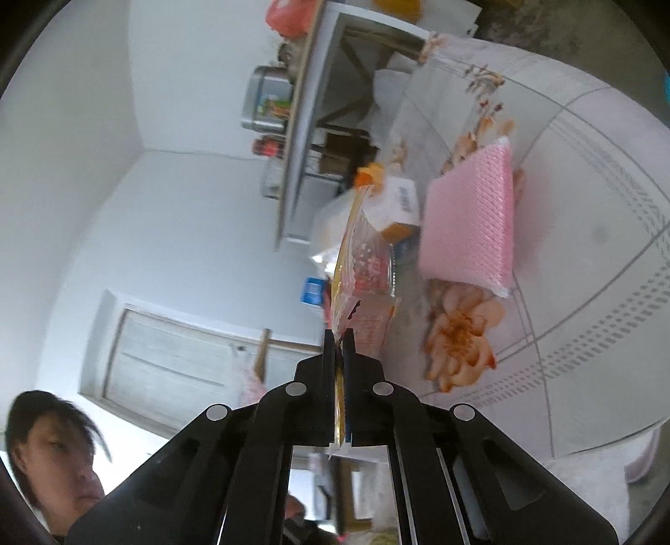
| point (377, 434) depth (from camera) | 0.2 ft. |
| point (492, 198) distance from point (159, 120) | 9.9 ft. |
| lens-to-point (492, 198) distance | 0.5 ft. |
